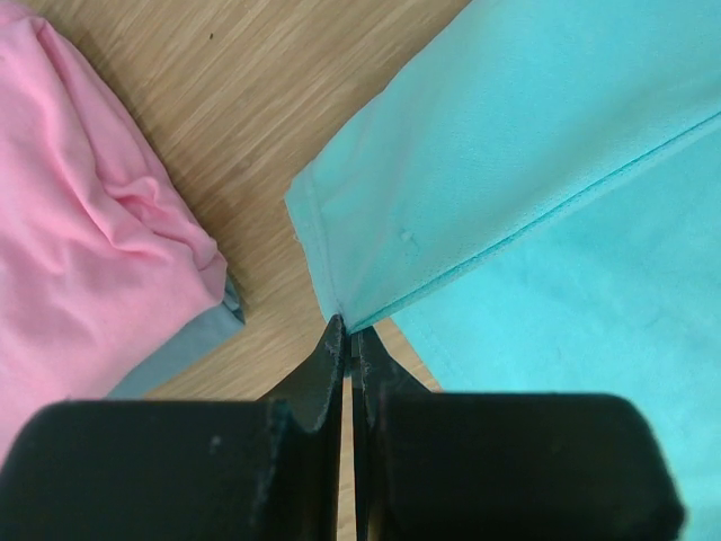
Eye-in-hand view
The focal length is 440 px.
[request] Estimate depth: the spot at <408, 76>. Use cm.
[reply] About 21.0 centimetres.
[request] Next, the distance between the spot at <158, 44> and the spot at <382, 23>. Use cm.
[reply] That's roughly 13.3 centimetres.
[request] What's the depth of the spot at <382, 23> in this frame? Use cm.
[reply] Depth: 21.7 centimetres.
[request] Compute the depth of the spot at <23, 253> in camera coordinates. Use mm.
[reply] Its depth is about 222 millimetres.
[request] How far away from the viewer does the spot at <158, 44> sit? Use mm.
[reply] That's 252 millimetres.
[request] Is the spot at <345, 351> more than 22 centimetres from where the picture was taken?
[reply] No.
